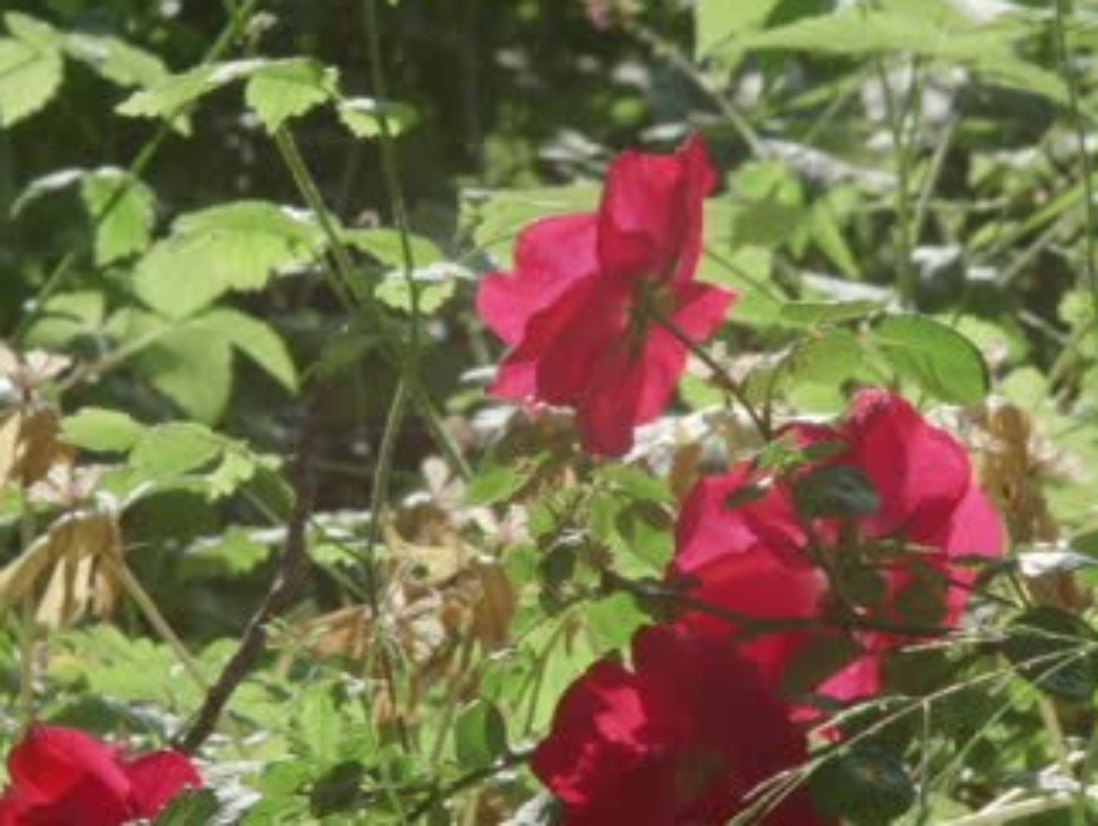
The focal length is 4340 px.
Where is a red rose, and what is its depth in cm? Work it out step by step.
Position in the image: (608, 298)
Edge pixels: (557, 404), (690, 138)
Apparent span = √((690 - 557)² + (404 - 138)²) = 297 px
Real span ≈ 8.4 cm
Depth = focal length · real span / apparent span = 4340 · 8.4 / 297 = 122.7 cm
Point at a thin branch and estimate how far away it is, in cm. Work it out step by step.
Position in the image: (271, 599)
Edge pixels: (192, 752), (315, 414)
Apparent span = √((315 - 192)² + (752 - 414)²) = 360 px
Real span ≈ 10.7 cm
Depth = focal length · real span / apparent span = 4340 · 10.7 / 360 = 129.0 cm
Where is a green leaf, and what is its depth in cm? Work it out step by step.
Position in the image: (915, 35)
Edge pixels: (731, 42), (1058, 80)
Apparent span = √((1058 - 731)² + (80 - 42)²) = 329 px
Real span ≈ 13.4 cm
Depth = focal length · real span / apparent span = 4340 · 13.4 / 329 = 176.8 cm
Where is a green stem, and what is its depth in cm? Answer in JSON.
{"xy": [1089, 216], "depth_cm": 140.7}
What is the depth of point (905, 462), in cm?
120.3
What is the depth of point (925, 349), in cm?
119.4
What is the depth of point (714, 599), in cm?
119.5
